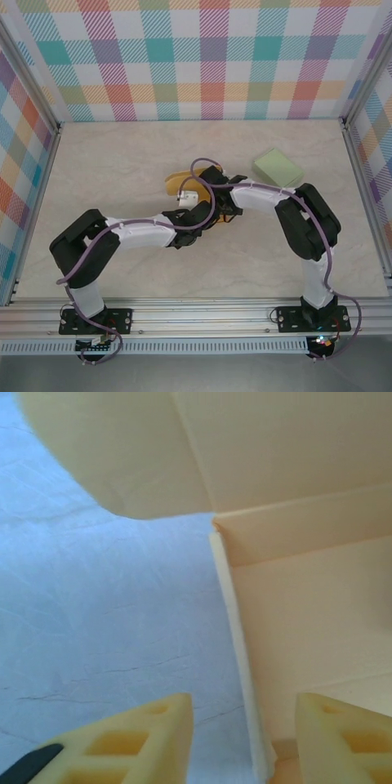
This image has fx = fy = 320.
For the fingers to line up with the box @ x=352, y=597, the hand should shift 58 mm right.
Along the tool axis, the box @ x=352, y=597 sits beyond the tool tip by 82 mm.
